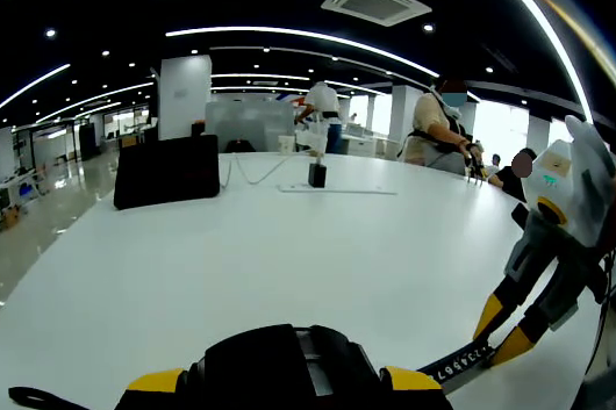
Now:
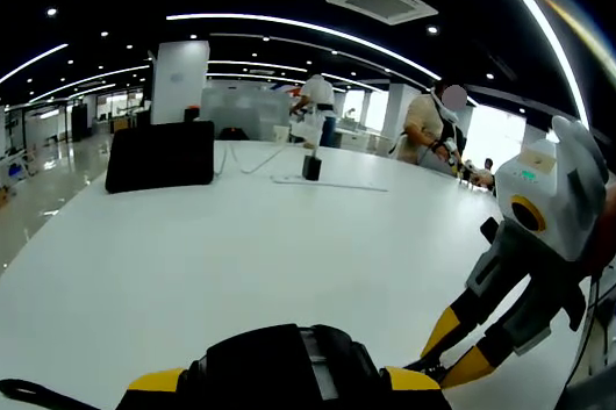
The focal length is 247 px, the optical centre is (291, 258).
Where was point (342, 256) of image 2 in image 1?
[350, 260]
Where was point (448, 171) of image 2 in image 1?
[456, 170]
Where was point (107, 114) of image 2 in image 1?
[115, 132]
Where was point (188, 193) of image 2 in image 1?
[196, 206]
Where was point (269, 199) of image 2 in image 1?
[276, 208]
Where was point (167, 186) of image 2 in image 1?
[175, 200]
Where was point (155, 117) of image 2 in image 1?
[162, 133]
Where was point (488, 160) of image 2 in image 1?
[496, 156]
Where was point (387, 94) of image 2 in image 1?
[391, 97]
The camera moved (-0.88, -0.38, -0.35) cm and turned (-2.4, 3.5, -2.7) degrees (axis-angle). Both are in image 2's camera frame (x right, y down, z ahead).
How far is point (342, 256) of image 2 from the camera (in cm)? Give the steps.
Same point in image 1: (350, 260)
Lens distortion: small
Corrected for the turn = (350, 260) rotated by (2.4, -3.5, 2.7) degrees = (334, 252)
Shift in x = 334 - 342 = -8 px, too small to triangulate
Depth by eye ~ 31.0 cm
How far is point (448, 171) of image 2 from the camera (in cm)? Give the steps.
Same point in image 1: (456, 170)
Lens distortion: too large to triangulate
Depth by eye ~ 135.0 cm
